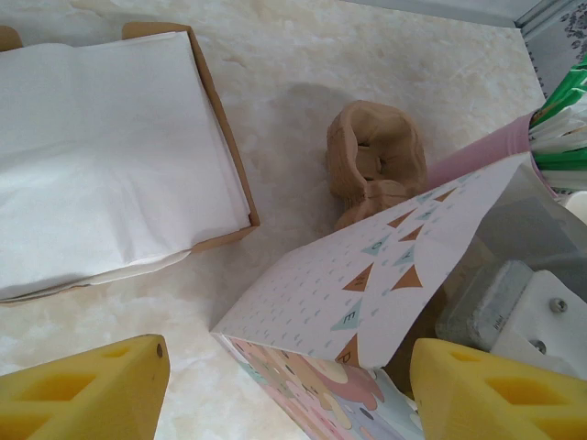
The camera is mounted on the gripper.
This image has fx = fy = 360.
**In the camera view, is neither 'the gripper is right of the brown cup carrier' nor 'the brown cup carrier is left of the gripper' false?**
No

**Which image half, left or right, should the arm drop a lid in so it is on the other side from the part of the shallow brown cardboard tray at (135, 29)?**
Right

